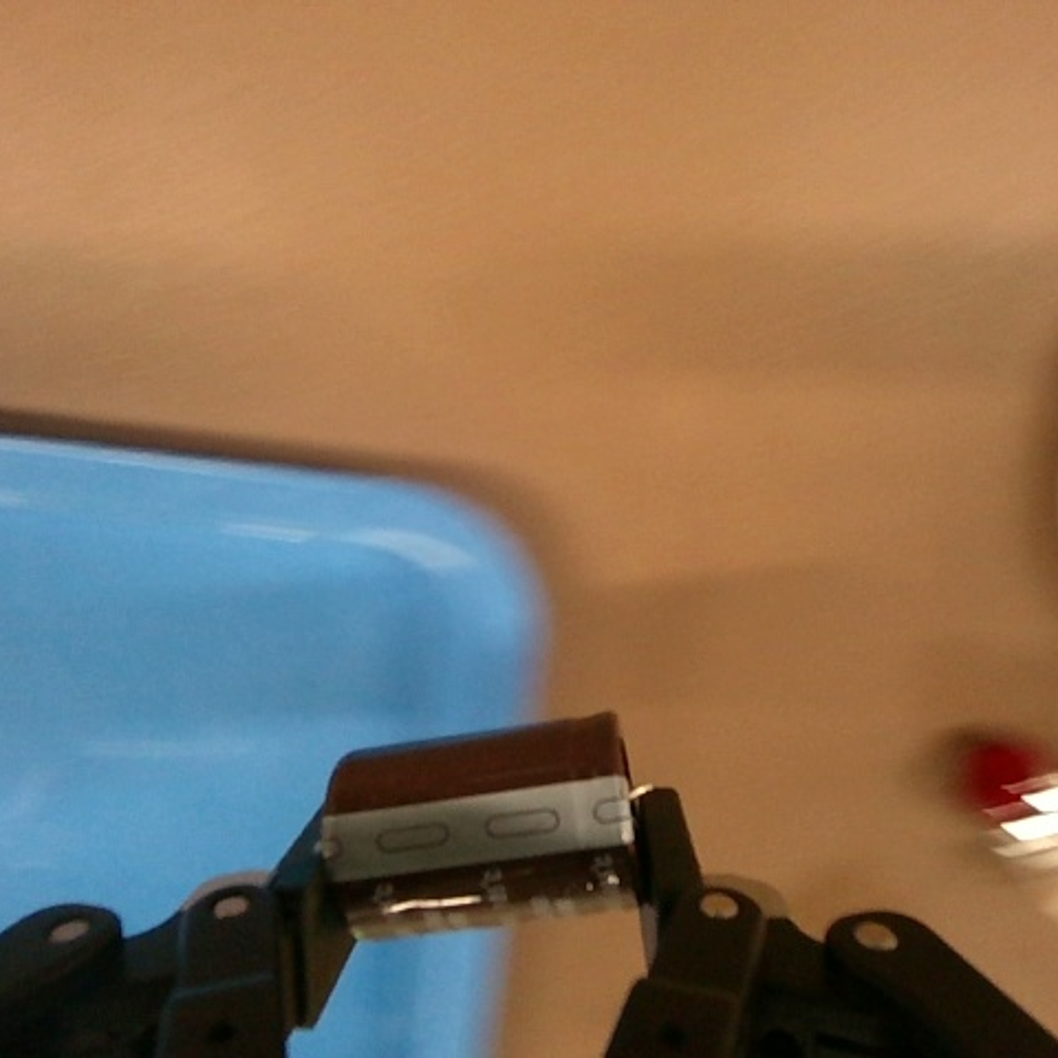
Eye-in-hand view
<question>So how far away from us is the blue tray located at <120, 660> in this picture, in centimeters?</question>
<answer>23.5 centimeters.</answer>
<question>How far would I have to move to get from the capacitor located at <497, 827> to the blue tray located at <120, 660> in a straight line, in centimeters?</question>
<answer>15.8 centimeters.</answer>
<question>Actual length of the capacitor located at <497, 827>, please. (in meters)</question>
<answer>0.048 meters.</answer>
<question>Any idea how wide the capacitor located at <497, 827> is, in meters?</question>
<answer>0.028 meters.</answer>
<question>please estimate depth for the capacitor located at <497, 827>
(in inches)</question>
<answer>4.9 inches.</answer>
